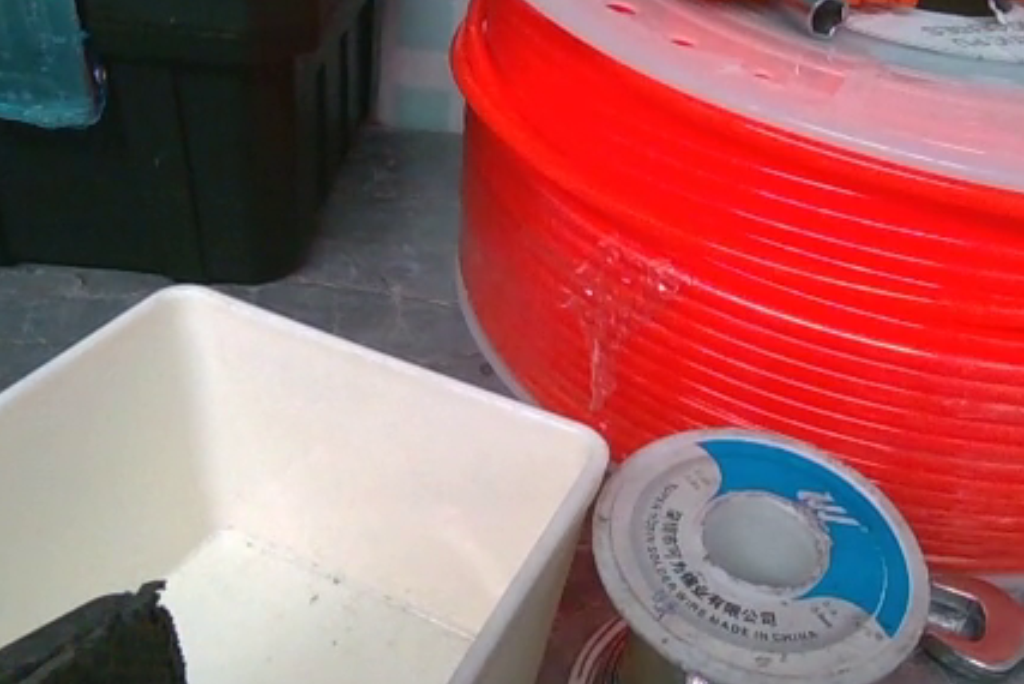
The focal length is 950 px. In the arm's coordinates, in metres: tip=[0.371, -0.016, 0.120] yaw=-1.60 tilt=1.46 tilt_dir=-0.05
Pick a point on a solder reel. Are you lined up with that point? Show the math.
Solder reel: at (756, 555)
Spot straight below the gripper: below the picture
Offset right in the picture ≈ 0.039 m
Offset up in the picture ≈ 0.065 m
Picture right, in the arm's axes = (cos(yaw), sin(yaw)) = (cos(-1.60), sin(-1.60)) = (-0.029, -1.000)
Picture up, in the arm's axes = (-sin(yaw), cos(yaw)) = (1.000, -0.029)
Move = offset right * picture right + offset up * picture up = 0.039 * (-0.029, -1.000) + 0.065 * (1.000, -0.029) = (0.064, -0.041) m
Target = tip + move = (0.371, -0.016) + (0.064, -0.041) = (0.435, -0.057) m
Length of the move = sqrt(0.064^2 + (-0.041)^2) = 0.076 m
Lined up (within 0.02 m)? 0.076 >= 0.02, so no
